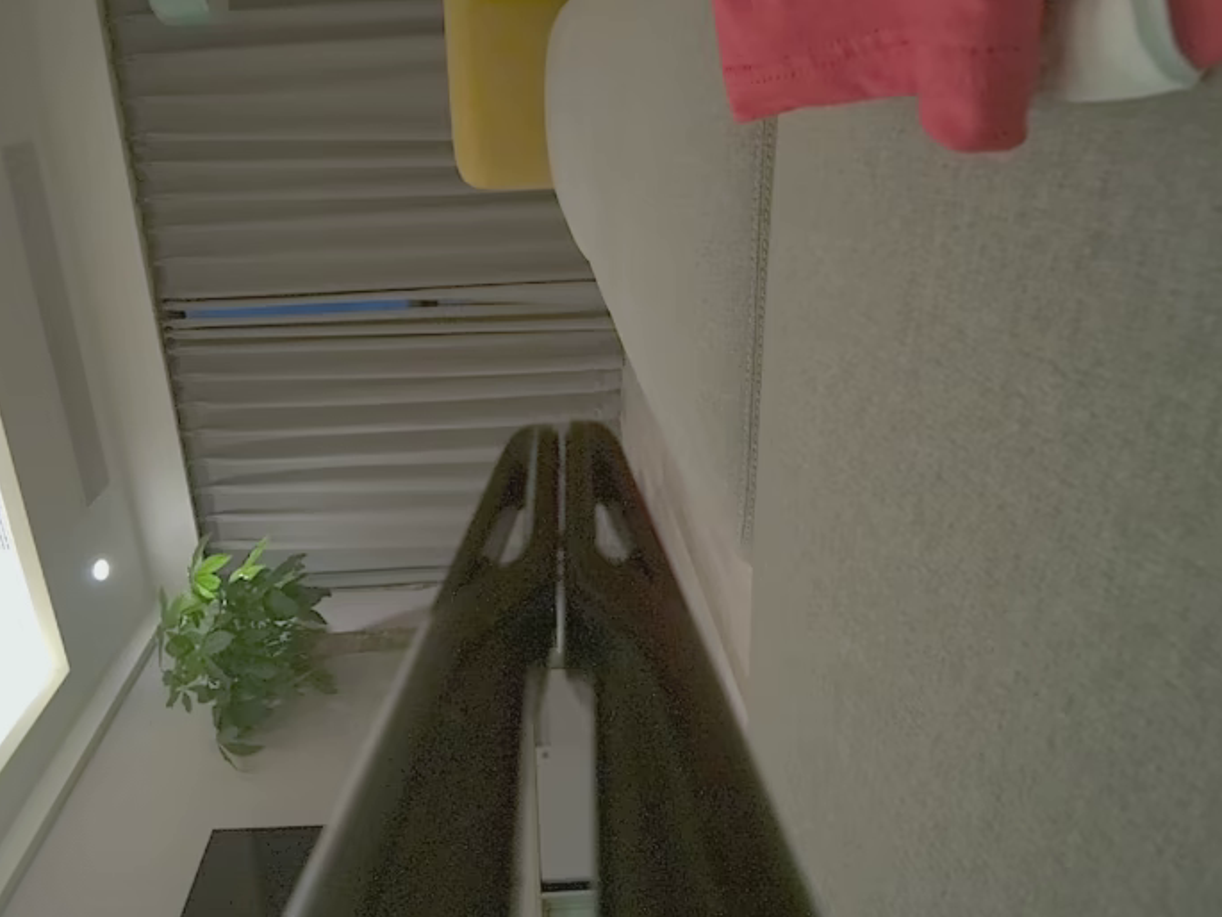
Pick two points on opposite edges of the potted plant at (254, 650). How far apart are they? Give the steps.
True size ≈ 60.2 cm
Endpoints: (161, 660), (319, 644)
Apparent size = √((319 - 161)² + (660 - 644)²) = 159 px
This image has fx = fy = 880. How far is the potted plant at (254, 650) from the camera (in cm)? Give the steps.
Distance from the camera = focal length · true size / apparent size = 880 · 60.2 / 159 = 333.2 cm
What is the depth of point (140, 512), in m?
4.08
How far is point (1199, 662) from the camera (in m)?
0.14
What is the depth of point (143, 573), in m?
4.17
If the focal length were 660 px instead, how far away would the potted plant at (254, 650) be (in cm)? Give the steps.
Distance from the camera = focal length · true size / apparent size = 660 · 60.2 / 159 = 249.9 cm
